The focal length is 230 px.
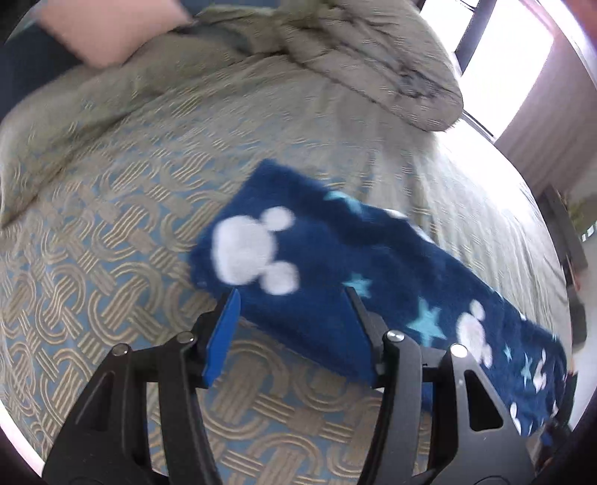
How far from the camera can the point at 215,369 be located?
0.070 metres

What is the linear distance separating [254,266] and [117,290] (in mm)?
132

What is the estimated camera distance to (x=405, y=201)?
31.9 cm

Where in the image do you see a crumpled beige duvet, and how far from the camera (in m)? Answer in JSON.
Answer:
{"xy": [355, 56], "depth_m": 0.540}

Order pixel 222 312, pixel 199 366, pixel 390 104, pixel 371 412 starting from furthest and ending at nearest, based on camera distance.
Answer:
pixel 390 104
pixel 371 412
pixel 222 312
pixel 199 366

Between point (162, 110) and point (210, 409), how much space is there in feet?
1.406

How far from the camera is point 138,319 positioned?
15.6cm

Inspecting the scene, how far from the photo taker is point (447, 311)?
0.711 feet

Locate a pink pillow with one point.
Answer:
(111, 29)

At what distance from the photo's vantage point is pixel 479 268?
0.943 ft

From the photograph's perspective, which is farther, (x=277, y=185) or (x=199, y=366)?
(x=277, y=185)

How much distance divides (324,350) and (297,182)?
0.177 m

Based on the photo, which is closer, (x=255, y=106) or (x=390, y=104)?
(x=255, y=106)

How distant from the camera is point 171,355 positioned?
0.065 meters

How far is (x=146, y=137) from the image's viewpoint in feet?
0.887

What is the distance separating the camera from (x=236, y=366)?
0.520ft

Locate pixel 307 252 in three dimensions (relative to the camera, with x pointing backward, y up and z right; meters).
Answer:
(-0.214, -0.012, 0.016)

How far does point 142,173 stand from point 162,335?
0.640 feet

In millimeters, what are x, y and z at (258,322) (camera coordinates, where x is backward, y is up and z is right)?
(-175, -67, -25)
